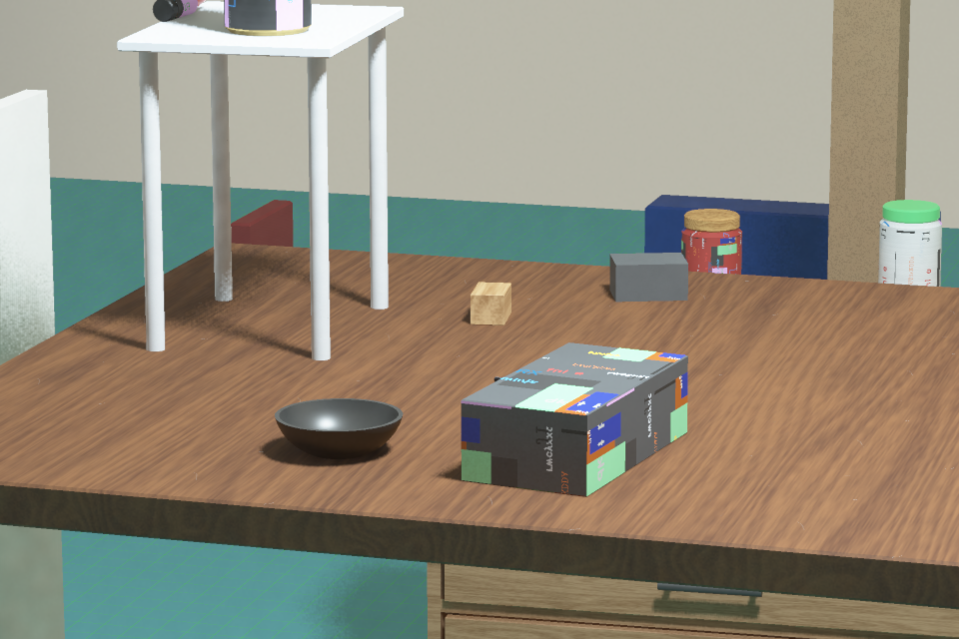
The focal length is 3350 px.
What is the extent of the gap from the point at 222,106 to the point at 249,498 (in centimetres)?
59.4

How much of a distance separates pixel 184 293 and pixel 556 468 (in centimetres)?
65.8

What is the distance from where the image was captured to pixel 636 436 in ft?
7.337

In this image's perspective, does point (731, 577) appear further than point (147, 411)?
No

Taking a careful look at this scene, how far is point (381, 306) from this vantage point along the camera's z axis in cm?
269.1

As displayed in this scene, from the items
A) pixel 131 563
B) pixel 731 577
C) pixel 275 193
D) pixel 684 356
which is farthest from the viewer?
pixel 275 193

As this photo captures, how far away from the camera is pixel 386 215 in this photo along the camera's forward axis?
2.677 meters

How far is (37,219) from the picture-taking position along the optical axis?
297.1 cm

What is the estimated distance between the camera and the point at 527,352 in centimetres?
254.7

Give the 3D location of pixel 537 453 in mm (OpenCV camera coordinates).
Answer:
(38, 87, 2176)

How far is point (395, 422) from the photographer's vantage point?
7.388 ft

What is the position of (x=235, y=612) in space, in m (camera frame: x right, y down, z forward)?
(-0.331, 0.397, 4.532)

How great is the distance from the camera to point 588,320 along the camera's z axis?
264.9 cm

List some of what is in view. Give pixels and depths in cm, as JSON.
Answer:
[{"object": "box", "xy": [573, 418], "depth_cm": 216.0}, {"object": "block", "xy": [490, 304], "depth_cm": 263.2}]

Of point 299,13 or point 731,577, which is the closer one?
point 731,577

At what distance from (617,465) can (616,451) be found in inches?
0.40

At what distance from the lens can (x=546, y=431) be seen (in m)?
2.170

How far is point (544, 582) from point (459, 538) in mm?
1664
